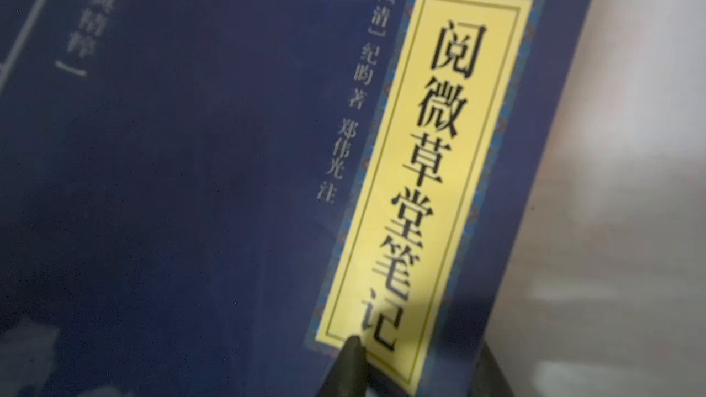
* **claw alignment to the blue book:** left 5.3cm, up 4.1cm
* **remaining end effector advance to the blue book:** 2.4cm
